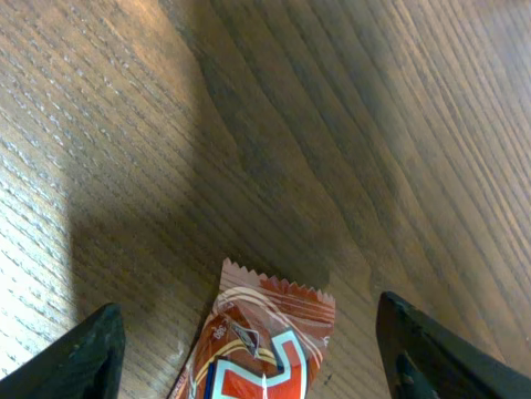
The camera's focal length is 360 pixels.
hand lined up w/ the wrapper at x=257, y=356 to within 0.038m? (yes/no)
yes

